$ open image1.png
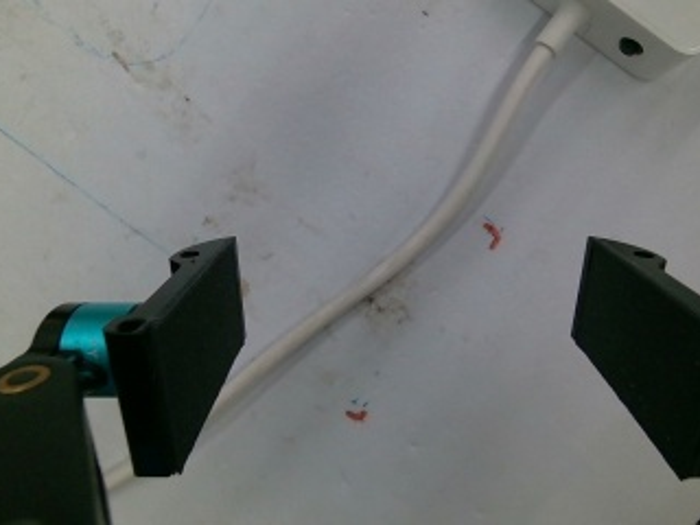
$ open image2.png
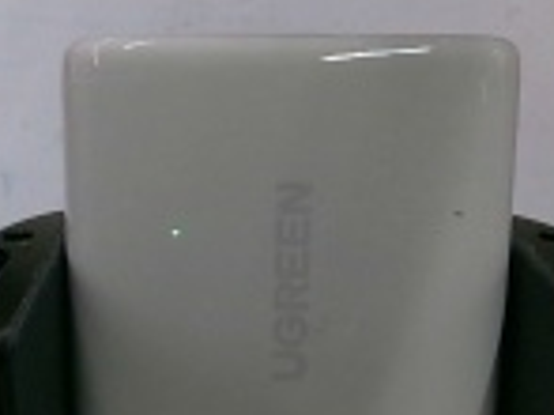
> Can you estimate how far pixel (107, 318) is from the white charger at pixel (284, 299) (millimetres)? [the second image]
about 17 millimeters
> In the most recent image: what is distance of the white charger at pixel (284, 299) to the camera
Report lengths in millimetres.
about 75 millimeters
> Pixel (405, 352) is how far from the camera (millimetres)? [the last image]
about 76 millimeters
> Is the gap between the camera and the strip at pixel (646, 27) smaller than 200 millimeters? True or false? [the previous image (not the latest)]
true
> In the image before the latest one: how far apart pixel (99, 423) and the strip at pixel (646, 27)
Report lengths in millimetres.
about 272 millimeters
